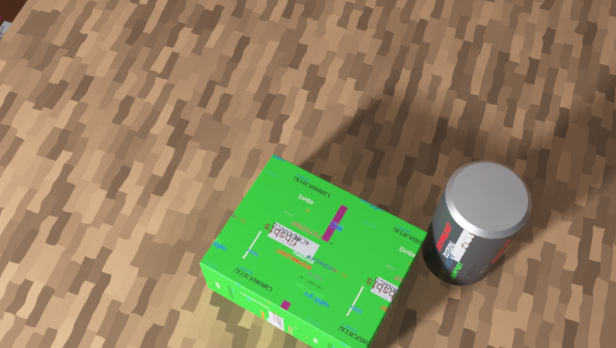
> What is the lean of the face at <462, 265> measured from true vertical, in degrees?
about 0°
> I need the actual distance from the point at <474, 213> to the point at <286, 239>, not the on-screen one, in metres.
about 0.153 metres
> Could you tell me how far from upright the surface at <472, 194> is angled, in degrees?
about 90°
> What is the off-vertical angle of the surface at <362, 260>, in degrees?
about 90°
